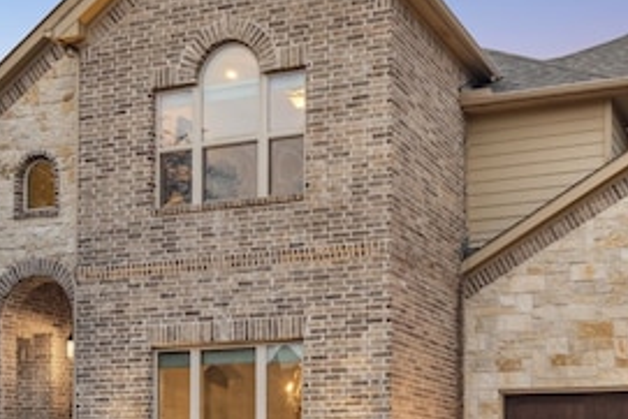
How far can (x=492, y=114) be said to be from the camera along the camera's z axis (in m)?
16.2

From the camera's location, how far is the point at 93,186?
1523cm

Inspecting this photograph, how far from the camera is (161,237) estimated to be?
14.7 m

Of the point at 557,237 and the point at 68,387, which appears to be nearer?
the point at 557,237

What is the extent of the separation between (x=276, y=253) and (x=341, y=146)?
1526mm

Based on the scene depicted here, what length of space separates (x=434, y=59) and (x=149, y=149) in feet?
12.9

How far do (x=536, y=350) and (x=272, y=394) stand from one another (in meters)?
3.60

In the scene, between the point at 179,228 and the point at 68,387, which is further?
the point at 68,387

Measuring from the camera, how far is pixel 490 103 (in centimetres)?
1598

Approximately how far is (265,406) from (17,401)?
4.91 m

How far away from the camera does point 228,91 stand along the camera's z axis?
1465 centimetres

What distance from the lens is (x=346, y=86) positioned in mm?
13837

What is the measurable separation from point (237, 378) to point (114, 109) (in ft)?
13.0

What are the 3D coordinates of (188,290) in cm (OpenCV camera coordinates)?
(-156, 102, 1440)

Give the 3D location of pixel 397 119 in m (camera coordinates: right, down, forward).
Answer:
(1.01, -1.09, 13.72)

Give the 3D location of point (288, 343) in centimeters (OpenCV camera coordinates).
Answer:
(-31, 164, 1386)

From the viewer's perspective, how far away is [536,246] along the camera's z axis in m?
14.9

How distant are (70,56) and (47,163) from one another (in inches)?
62.2

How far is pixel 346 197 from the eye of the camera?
13.6m

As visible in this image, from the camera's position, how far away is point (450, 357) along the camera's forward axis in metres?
15.0

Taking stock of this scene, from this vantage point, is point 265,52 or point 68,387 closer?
point 265,52
